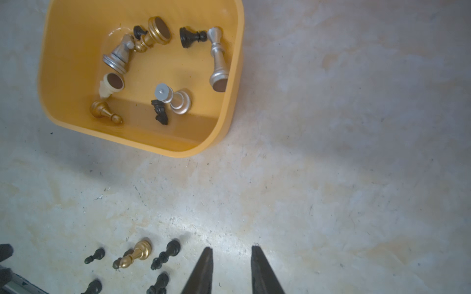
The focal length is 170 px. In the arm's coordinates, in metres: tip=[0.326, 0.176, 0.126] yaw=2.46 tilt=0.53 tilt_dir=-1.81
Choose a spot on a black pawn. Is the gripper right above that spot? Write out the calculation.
Black pawn: pixel (174, 247)
Where the gripper would land: (256, 197)
Gap right in the picture ≈ -0.110 m
Gap up in the picture ≈ -0.069 m
Picture right, in the arm's axes = (cos(yaw), sin(yaw)) = (cos(2.46), sin(2.46)) = (-0.777, 0.630)
Picture up, in the arm's axes = (-sin(yaw), cos(yaw)) = (-0.630, -0.777)
Move = gap right × picture right + gap up × picture up = -0.110 × (-0.777, 0.630) + (-0.069) × (-0.630, -0.777) = (0.129, -0.016) m
New position = tip + move = (0.326, 0.176) + (0.129, -0.016) = (0.455, 0.160) m
Length of the move = √(0.129² + (-0.016)²) = 0.130 m
Lined up (within 0.02 m)? 0.130 ≥ 0.02, so no
